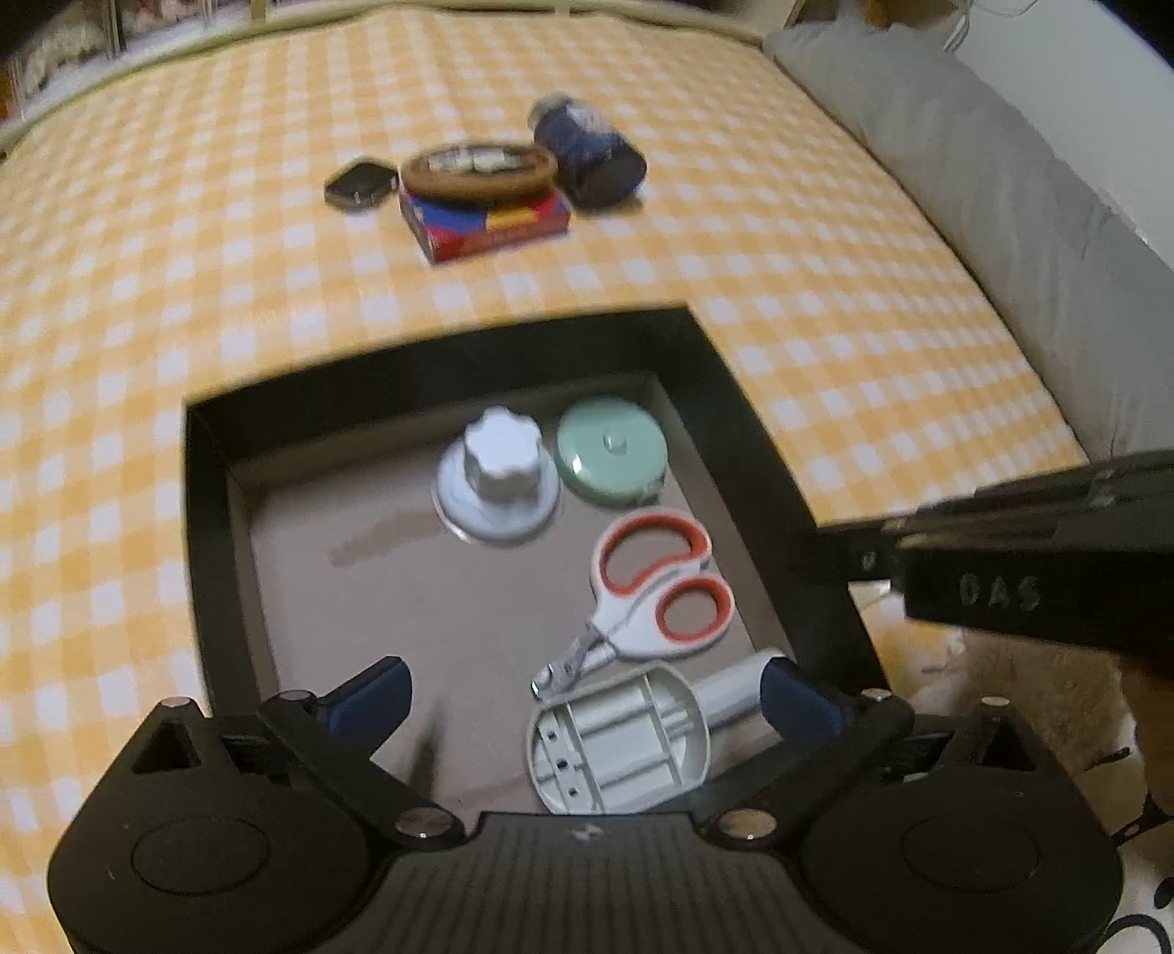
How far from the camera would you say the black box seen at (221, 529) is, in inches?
Roughly 6.3 inches.
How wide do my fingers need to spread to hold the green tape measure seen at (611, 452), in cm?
Roughly 5.0 centimeters.
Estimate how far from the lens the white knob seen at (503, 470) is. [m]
Roughly 0.195 meters.
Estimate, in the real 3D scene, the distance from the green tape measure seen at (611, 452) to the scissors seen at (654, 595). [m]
Roughly 0.064 meters.
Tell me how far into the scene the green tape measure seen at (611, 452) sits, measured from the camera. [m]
Roughly 0.234 meters.
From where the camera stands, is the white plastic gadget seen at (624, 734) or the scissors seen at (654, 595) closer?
The white plastic gadget.
